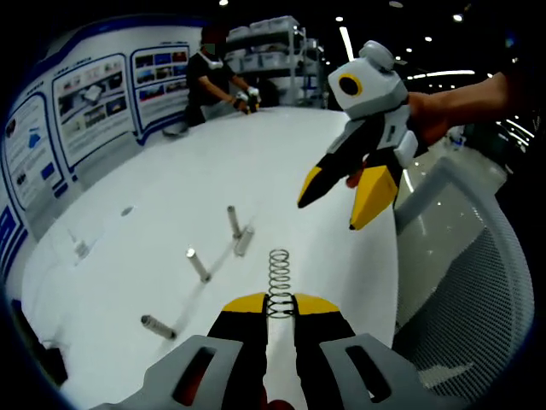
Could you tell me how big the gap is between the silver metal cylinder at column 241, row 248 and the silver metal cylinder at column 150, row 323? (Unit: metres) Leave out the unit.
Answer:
0.14
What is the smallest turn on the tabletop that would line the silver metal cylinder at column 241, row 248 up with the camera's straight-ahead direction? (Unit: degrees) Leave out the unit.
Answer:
20
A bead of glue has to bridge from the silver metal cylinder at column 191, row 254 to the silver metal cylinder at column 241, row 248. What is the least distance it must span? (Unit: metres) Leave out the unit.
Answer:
0.05
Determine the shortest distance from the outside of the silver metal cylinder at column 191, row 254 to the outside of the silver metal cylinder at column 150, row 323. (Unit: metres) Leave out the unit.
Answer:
0.08
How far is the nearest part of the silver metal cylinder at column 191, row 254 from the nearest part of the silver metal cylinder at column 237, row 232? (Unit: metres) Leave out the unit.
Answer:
0.08
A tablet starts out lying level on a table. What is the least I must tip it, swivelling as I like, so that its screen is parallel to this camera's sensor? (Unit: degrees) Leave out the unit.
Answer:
53
